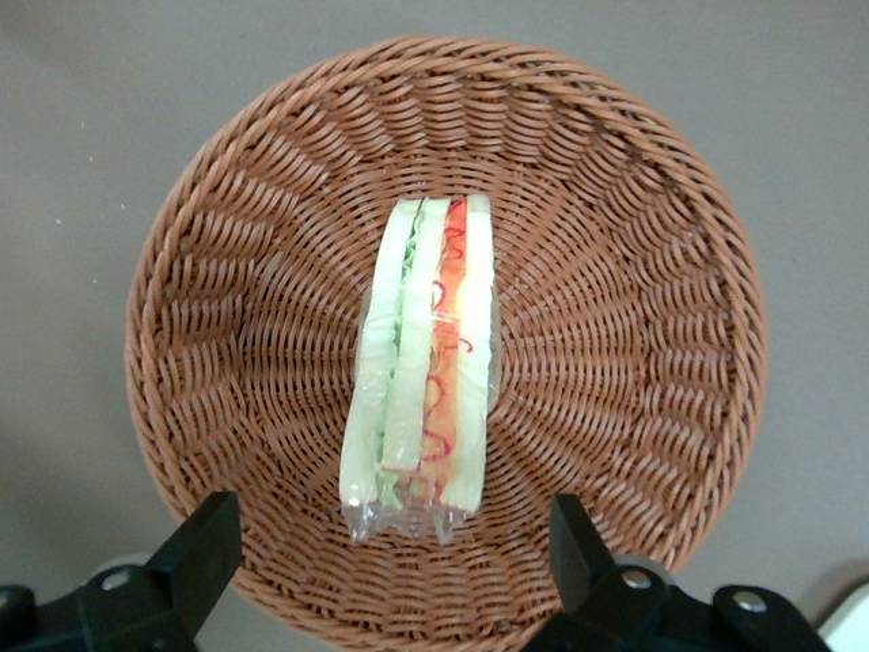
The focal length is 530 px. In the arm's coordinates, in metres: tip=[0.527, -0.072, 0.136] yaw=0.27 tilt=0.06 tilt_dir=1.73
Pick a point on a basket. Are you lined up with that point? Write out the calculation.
Basket: at (243, 272)
Going straight down, the gripper lands at: (400, 494)
Error right in the picture ~ -0.086 m
Error up in the picture ~ 0.073 m
Picture right, in the arm's axes = (cos(yaw), sin(yaw)) = (cos(0.27), sin(0.27)) = (0.964, 0.267)
Picture up, in the arm's axes = (-sin(yaw), cos(yaw)) = (-0.267, 0.964)
Move = error right * picture right + error up * picture up = -0.086 * (0.964, 0.267) + 0.073 * (-0.267, 0.964) = (-0.102, 0.047) m
Target = tip + move = (0.527, -0.072) + (-0.102, 0.047) = (0.425, -0.025) m
Length of the move = sqrt((-0.102)**2 + 0.047**2) = 0.112 m
Lined up (within 0.02 m)? 0.112 >= 0.02, so no
